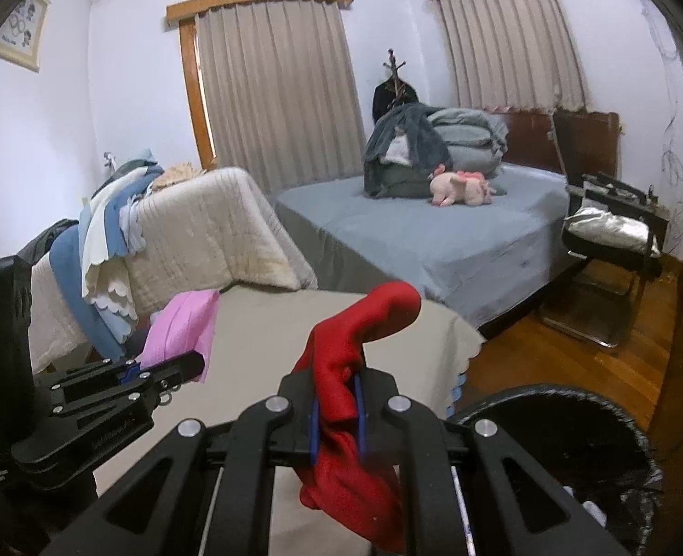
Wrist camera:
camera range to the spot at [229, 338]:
514 millimetres
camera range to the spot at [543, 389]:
268 millimetres
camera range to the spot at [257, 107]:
2104 millimetres
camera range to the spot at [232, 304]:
630 millimetres
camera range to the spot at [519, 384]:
811 millimetres
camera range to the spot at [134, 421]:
94 millimetres
